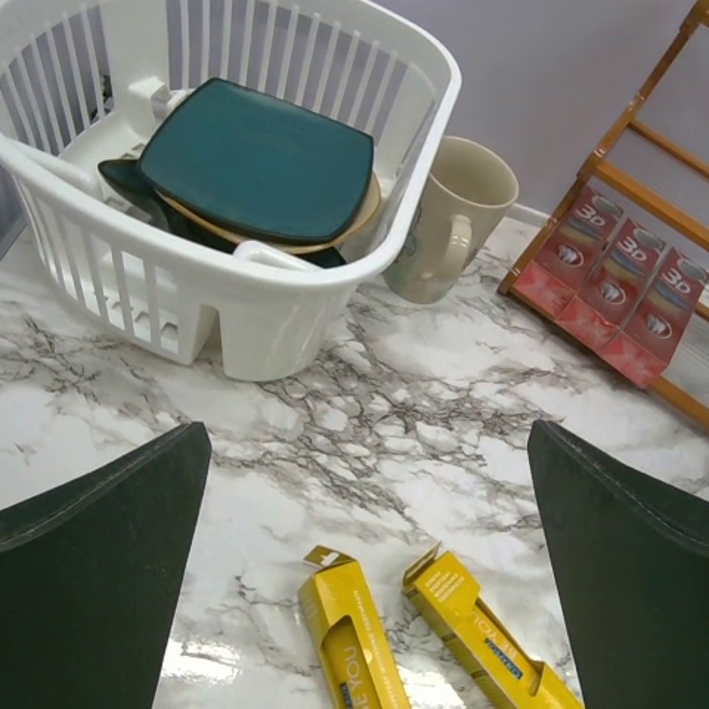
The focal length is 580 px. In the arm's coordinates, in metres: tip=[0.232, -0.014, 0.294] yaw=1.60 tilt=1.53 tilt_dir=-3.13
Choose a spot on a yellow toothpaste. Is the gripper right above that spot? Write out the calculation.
Yellow toothpaste: at (516, 680)
Spot straight below the gripper: (246, 651)
Error right in the picture ≈ 0.172 m
Error up in the picture ≈ -0.013 m
Picture right, in the arm's axes = (cos(yaw), sin(yaw)) = (cos(1.60), sin(1.60)) = (-0.029, 1.000)
Picture up, in the arm's axes = (-sin(yaw), cos(yaw)) = (-1.000, -0.029)
Move = error right × picture right + error up × picture up = 0.172 × (-0.029, 1.000) + (-0.013) × (-1.000, -0.029) = (0.008, 0.172) m
Target = tip + move = (0.232, -0.014) + (0.008, 0.172) = (0.240, 0.158) m
Distance to move = √(0.008² + 0.172²) = 0.172 m
Lined up (within 0.02 m)? 0.172 ≥ 0.02, so no
